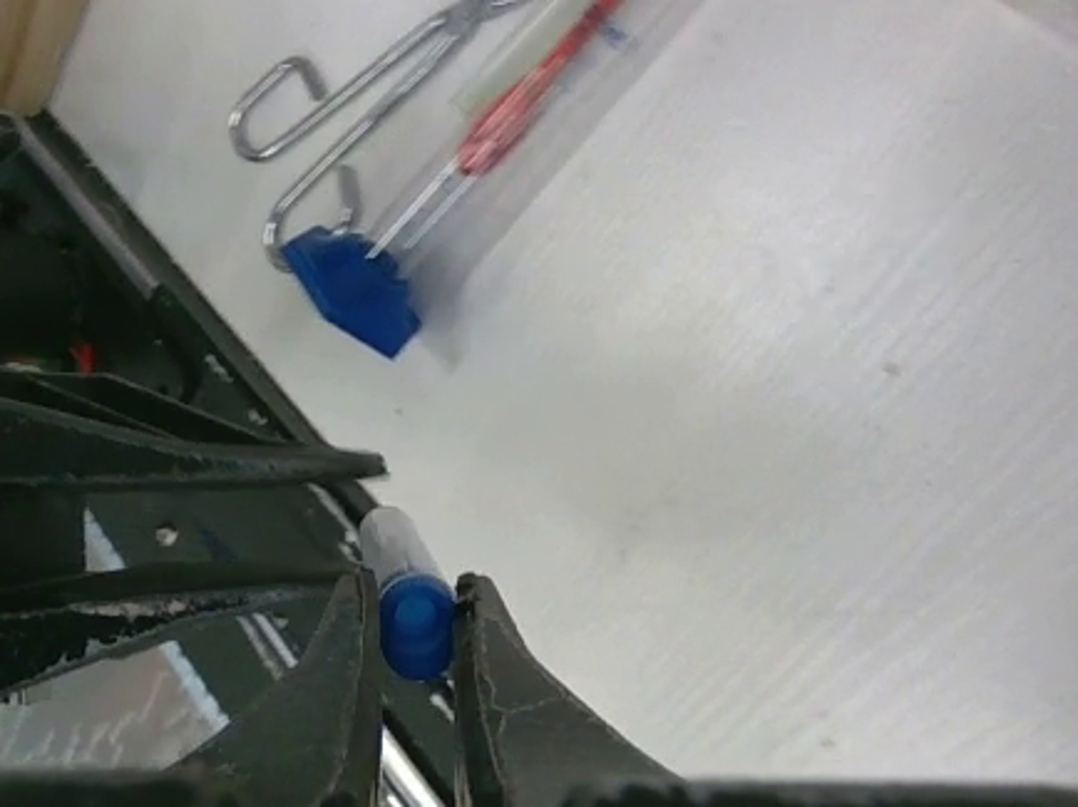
If the camera moved only as far as the blue cap at x=356, y=289 is away, would it still fall short of the blue-capped tube?

No.

With scissors working up from the picture's bottom, which of the blue cap at x=356, y=289 or the blue-capped tube do they reach first?

The blue-capped tube.

Treated as a south-up map, would the blue cap at x=356, y=289 lie to the north of the blue-capped tube?

No.

If the blue cap at x=356, y=289 and the blue-capped tube were slid sideways until both sat on one line of sight from the camera, which would be hidden behind the other, the blue-capped tube or the blue cap at x=356, y=289?

The blue cap.

